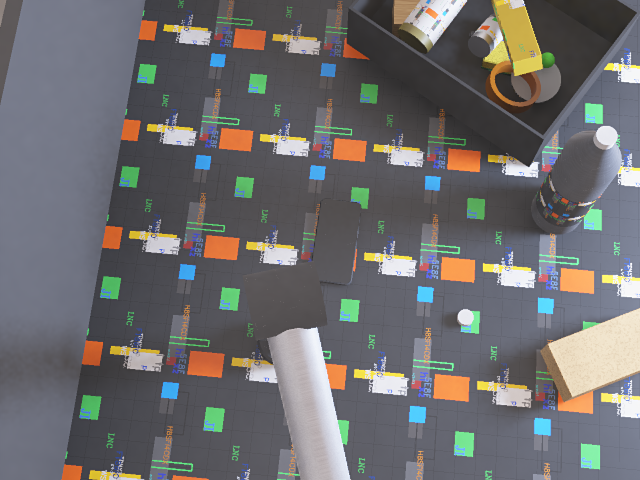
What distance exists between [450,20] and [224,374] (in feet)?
2.34

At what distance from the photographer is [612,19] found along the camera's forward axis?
174.9 centimetres

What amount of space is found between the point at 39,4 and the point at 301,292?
1.956 feet

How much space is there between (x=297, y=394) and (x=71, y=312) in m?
0.70

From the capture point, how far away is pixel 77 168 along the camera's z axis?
1.49 m

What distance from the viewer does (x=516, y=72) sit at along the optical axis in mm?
1641

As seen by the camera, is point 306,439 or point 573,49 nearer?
point 306,439

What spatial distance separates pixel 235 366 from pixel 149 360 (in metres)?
0.14

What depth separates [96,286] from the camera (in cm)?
165.9

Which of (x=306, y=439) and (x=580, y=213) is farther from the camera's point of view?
(x=580, y=213)

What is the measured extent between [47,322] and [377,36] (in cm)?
73.8

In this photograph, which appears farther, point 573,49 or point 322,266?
point 573,49

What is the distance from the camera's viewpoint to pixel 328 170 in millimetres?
1727

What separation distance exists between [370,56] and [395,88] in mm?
74

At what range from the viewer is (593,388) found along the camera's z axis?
155.3 cm

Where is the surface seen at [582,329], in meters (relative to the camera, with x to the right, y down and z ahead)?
(0.434, 0.148, 1.639)

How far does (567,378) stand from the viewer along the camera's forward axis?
5.110 ft

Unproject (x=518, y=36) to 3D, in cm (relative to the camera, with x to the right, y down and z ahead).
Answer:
(32.9, -33.7, 164.1)

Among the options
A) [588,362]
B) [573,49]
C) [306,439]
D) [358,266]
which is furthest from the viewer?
[573,49]

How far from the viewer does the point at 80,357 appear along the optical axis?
63.21 inches

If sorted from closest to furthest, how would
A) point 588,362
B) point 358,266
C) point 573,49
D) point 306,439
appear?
point 306,439 → point 588,362 → point 358,266 → point 573,49

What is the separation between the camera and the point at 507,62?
5.641 feet

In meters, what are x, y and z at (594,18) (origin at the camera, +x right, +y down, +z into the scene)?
(0.493, -0.398, 1.780)
